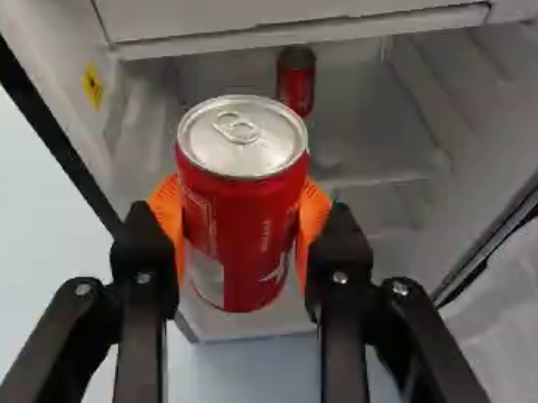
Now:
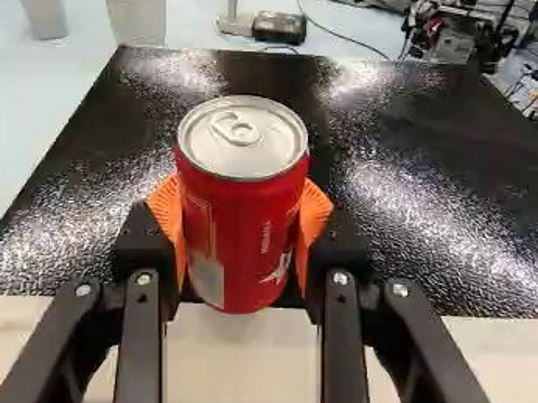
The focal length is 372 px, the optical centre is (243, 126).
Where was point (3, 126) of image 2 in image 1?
hidden
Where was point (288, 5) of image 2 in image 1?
out of view
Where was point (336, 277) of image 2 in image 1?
on the gripper
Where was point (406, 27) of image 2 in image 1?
out of view
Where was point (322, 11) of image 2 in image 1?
out of view
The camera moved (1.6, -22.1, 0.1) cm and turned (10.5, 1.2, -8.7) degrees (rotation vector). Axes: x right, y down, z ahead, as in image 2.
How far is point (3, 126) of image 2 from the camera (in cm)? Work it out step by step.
Match in image 1: hidden, so can't triangulate
Depth by eye ≈ 159.4 cm
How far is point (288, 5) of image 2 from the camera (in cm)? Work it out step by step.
Match in image 1: out of view, so can't triangulate
Depth by eye ≈ 297.8 cm
